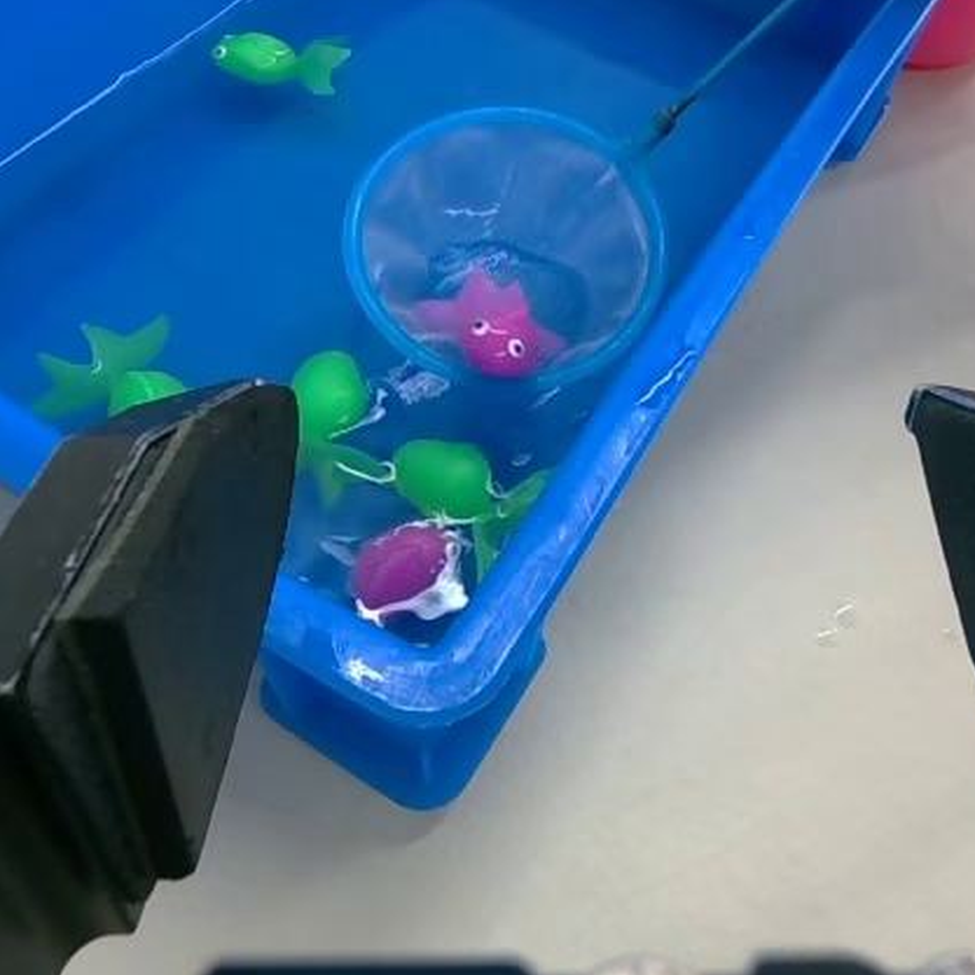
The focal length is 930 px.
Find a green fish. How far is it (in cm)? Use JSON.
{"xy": [258, 57], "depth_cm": 25.7}
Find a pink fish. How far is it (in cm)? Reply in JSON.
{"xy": [506, 344], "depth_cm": 21.5}
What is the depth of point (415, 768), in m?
0.181
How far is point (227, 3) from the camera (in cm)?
26.9
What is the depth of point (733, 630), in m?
0.222
